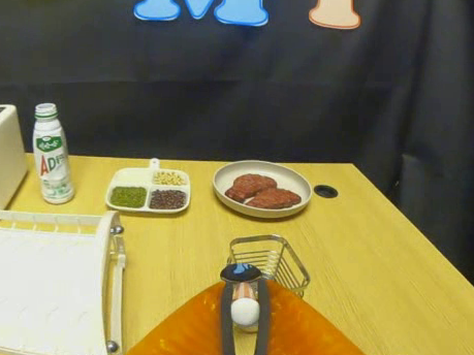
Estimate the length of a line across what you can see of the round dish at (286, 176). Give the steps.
Real size: about 19.4 cm
Edge pixels: (213, 180), (309, 199)
Apparent size = sqrt((309 - 213)^2 + (199 - 180)^2) = 98 px
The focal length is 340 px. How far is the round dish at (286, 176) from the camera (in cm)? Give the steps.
Depth = focal length * real size / apparent size = 340 * 19.4 / 98 = 67.3 cm
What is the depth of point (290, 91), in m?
0.901
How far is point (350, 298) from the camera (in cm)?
40.5
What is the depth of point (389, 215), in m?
0.619
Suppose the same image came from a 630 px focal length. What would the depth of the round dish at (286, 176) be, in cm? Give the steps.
Depth = focal length * real size / apparent size = 630 * 19.4 / 98 = 124.7 cm
